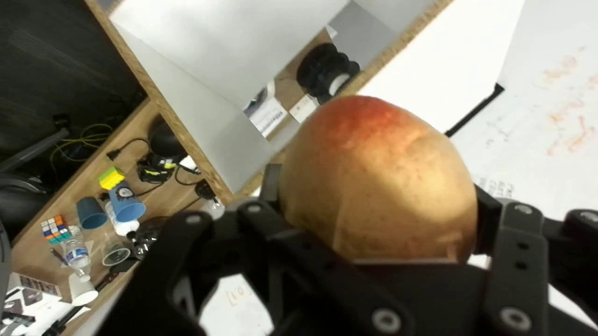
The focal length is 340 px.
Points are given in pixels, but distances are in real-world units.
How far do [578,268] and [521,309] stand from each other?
65 millimetres

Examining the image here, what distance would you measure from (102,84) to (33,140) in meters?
0.36

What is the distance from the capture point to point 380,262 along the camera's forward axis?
0.10 metres

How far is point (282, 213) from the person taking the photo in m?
0.13

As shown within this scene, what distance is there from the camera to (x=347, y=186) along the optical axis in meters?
0.11

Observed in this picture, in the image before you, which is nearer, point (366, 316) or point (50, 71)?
point (366, 316)

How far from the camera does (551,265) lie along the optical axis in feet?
0.38

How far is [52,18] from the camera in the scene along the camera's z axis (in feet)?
3.78

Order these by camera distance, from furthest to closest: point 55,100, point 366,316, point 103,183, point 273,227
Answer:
point 55,100, point 103,183, point 273,227, point 366,316

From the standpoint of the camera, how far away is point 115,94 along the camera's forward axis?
1.42m

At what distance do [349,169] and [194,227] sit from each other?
0.05 m

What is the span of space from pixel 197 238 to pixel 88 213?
1.05 meters

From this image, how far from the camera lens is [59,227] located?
0.98m

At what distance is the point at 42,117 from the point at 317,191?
1613 mm

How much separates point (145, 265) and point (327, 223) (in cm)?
5.6

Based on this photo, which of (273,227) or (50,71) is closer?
(273,227)

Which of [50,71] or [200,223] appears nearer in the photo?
[200,223]

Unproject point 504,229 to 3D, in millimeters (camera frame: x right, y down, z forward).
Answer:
(59, 18, 100)

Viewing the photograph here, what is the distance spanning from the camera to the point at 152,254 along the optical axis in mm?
94

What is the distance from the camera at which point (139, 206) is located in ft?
3.28

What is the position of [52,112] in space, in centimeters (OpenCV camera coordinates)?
(-98.0, -22.6, 135.3)

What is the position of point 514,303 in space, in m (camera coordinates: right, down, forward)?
(0.043, 0.027, 0.070)

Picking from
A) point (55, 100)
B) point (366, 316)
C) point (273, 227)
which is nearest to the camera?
point (366, 316)
